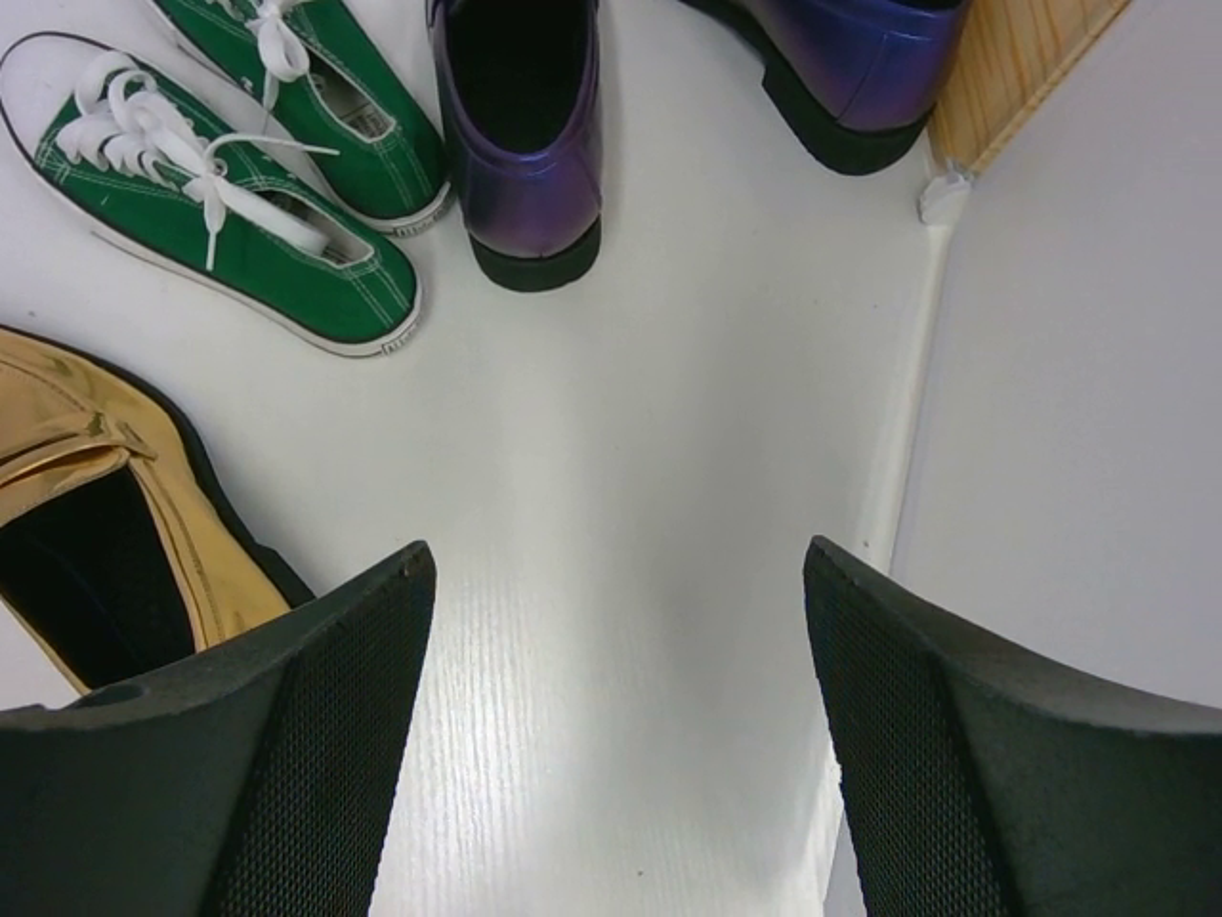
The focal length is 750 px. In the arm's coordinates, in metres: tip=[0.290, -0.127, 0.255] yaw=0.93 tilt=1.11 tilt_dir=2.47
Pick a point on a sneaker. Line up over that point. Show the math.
Sneaker: at (163, 180)
Where the gripper would land: (597, 604)
Offset right in the picture ≈ -0.209 m
Offset up in the picture ≈ 0.196 m
Picture right, in the arm's axes = (cos(yaw), sin(yaw)) = (cos(0.93), sin(0.93)) = (0.598, 0.802)
Picture up, in the arm's axes = (-sin(yaw), cos(yaw)) = (-0.802, 0.598)
Move = offset right × picture right + offset up × picture up = -0.209 × (0.598, 0.802) + 0.196 × (-0.802, 0.598) = (-0.282, -0.050) m
Target = tip + move = (0.290, -0.127) + (-0.282, -0.050) = (0.008, -0.177) m
Distance to move = √((-0.282)² + (-0.050)²) = 0.286 m
Lined up already (within 0.02 m)? 0.286 ≥ 0.02, so no
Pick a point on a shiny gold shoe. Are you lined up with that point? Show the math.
Shiny gold shoe: at (134, 568)
Where the gripper would land: (597, 604)
Offset right in the picture ≈ -0.219 m
Offset up in the picture ≈ 0.015 m
Picture right, in the arm's axes = (cos(yaw), sin(yaw)) = (cos(0.93), sin(0.93)) = (0.598, 0.802)
Picture up, in the arm's axes = (-sin(yaw), cos(yaw)) = (-0.802, 0.598)
Move = offset right × picture right + offset up × picture up = -0.219 × (0.598, 0.802) + 0.015 × (-0.802, 0.598) = (-0.143, -0.167) m
Target = tip + move = (0.290, -0.127) + (-0.143, -0.167) = (0.147, -0.294) m
Distance to move = √((-0.143)² + (-0.167)²) = 0.220 m
Lined up (within 0.02 m)? 0.220 ≥ 0.02, so no
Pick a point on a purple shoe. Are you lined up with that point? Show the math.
Purple shoe: at (516, 62)
Where the gripper would land: (597, 604)
Offset right in the picture ≈ -0.041 m
Offset up in the picture ≈ 0.254 m
Picture right, in the arm's axes = (cos(yaw), sin(yaw)) = (cos(0.93), sin(0.93)) = (0.598, 0.802)
Picture up, in the arm's axes = (-sin(yaw), cos(yaw)) = (-0.802, 0.598)
Move = offset right × picture right + offset up × picture up = -0.041 × (0.598, 0.802) + 0.254 × (-0.802, 0.598) = (-0.228, 0.119) m
Target = tip + move = (0.290, -0.127) + (-0.228, 0.119) = (0.062, -0.008) m
Distance to move = √((-0.228)² + 0.119²) = 0.257 m
Lined up (within 0.02 m)? 0.257 ≥ 0.02, so no
